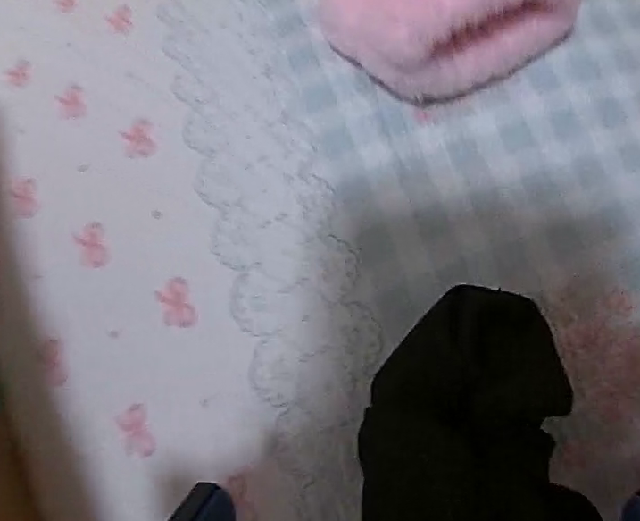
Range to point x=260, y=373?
16.2 cm
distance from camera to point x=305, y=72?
19.3 cm
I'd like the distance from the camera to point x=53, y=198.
19.0 cm
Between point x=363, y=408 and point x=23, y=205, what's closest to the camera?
point x=363, y=408
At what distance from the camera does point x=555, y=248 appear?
16.3 cm
